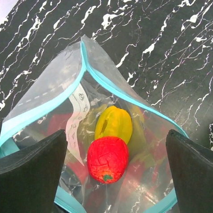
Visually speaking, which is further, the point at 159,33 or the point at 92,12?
the point at 92,12

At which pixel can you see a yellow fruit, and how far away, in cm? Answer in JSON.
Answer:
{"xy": [113, 125], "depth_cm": 31.2}

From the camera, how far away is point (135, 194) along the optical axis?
358 mm

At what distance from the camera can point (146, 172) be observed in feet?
1.180

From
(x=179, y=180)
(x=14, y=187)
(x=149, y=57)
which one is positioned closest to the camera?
(x=14, y=187)

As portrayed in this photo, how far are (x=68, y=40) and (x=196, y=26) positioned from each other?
0.286 metres

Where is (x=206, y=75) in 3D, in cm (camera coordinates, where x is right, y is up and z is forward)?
(19.5, 6.1, 36.2)

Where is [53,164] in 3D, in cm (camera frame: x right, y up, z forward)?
(-3.3, -3.7, 12.2)

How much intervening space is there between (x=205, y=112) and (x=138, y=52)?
0.183 m

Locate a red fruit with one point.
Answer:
(107, 158)

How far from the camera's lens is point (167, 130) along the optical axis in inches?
14.28

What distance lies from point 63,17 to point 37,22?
7.4 centimetres

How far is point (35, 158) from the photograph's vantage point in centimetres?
9.6

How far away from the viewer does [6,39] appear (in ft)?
1.697

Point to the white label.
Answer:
[78, 113]

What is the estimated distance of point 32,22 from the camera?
504mm

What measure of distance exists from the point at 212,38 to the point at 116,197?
0.366 metres

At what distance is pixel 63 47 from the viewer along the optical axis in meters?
0.464

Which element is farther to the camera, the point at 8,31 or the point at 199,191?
the point at 8,31

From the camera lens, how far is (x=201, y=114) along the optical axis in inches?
13.82
